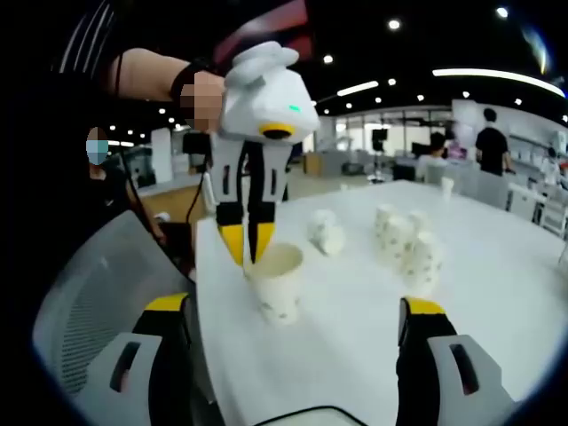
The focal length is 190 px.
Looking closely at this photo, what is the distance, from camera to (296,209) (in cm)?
64.3

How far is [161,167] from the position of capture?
4.55m

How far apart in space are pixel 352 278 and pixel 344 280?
1.6 centimetres

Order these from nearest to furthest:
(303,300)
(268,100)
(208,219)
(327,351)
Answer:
(268,100), (327,351), (303,300), (208,219)

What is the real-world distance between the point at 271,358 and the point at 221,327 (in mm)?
84

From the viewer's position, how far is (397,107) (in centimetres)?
426.0

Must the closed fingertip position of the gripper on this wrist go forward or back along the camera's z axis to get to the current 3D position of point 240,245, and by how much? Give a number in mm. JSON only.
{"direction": "forward", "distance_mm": 51}

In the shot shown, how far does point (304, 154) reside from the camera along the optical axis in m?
5.42

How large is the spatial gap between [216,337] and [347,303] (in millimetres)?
186

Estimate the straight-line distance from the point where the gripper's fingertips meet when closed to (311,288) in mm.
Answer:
164

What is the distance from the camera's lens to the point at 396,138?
15.444 feet

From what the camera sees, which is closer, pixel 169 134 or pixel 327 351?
pixel 327 351

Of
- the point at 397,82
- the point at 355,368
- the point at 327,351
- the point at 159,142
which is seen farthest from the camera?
the point at 159,142

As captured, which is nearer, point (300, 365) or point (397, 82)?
point (300, 365)

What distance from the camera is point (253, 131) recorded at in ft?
0.44

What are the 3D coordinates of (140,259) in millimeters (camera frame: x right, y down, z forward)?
(-248, 71, 224)

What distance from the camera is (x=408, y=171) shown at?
3.62 metres

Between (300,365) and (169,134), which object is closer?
(300,365)

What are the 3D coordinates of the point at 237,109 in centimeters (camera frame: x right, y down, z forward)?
(-4.1, -7.7, 11.7)

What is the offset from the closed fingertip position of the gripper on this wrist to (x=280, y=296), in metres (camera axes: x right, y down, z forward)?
(-0.025, 0.033, 0.065)

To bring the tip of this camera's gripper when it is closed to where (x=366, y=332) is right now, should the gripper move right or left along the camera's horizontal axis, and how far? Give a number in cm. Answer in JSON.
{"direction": "right", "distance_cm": 7.9}

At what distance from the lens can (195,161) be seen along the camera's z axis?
527.1 centimetres

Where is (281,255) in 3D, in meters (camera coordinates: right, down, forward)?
(-0.014, 0.048, 0.226)

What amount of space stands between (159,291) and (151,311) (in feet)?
0.75

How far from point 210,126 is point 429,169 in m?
2.15

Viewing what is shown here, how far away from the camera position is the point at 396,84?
331.6 centimetres

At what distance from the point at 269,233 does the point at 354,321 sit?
0.16 m
